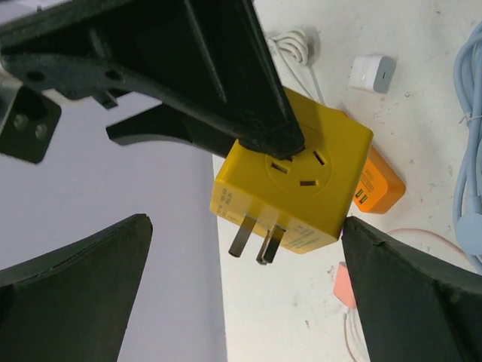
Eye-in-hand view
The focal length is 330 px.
If the white charger seen at [372, 73] were turned to face toward the cube seen at [293, 181], which way would it face in the image, right or left? -> left
In an unmirrored copy of the camera image, which side of the cube seen at [293, 181] would the white charger seen at [372, 73] appear on: left or right? -> right
Right or left: which direction should I push the orange USB charger seen at [379, 185] to close its gap with the photo's centre line? -> left
In a depth map where nearer surfaces are rendered brighter, which of the orange USB charger seen at [379, 185] or the cube seen at [293, 181] would appear darker? -> the orange USB charger
In standard image coordinates, where y grows downward, which of the orange USB charger seen at [379, 185] or the white charger seen at [372, 73] has the larger y value? -> the orange USB charger
